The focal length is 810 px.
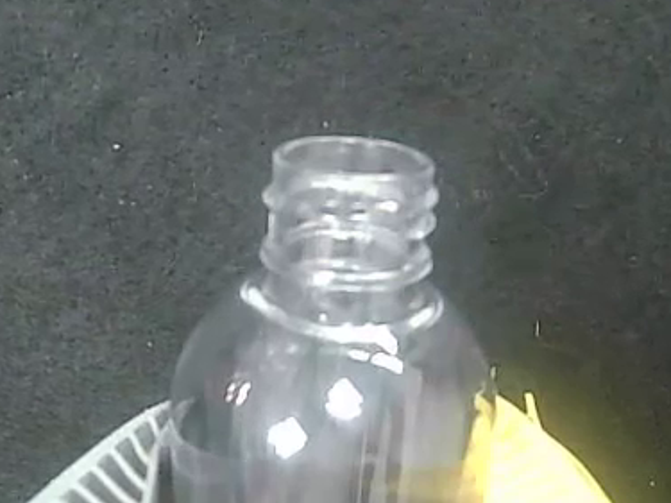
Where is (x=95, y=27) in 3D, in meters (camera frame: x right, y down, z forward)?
(-0.047, -0.044, 0.162)

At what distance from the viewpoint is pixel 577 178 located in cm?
16.2

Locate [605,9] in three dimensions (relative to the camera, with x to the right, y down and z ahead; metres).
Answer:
(0.050, -0.045, 0.157)

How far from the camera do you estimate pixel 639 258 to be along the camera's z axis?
0.541 feet

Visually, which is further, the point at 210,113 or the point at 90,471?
the point at 210,113

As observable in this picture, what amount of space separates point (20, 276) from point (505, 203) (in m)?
0.102

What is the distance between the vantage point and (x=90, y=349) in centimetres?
17.4

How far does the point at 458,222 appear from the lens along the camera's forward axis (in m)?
0.165

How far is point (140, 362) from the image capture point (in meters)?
0.174

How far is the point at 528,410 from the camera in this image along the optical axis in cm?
17.1

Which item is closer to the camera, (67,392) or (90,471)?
(90,471)

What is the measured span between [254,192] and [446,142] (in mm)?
39

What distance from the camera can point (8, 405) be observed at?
6.97 inches

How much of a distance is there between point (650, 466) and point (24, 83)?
152mm

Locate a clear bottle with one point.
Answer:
(330, 478)

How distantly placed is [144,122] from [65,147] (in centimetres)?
1.7

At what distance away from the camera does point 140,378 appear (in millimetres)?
175
